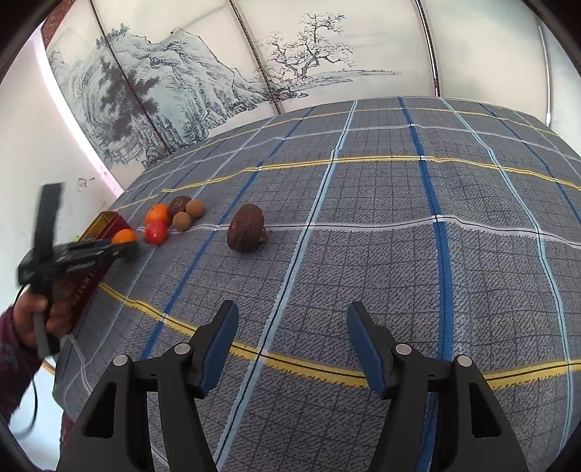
Weighing point (201, 146) against the brown oval fruit seen at (246, 232) for camera distance, the nearer is the brown oval fruit seen at (246, 232).
From the viewpoint of this photo, point (306, 219) is 19 cm away.
Point (123, 196) appears at a camera distance of 59 cm.
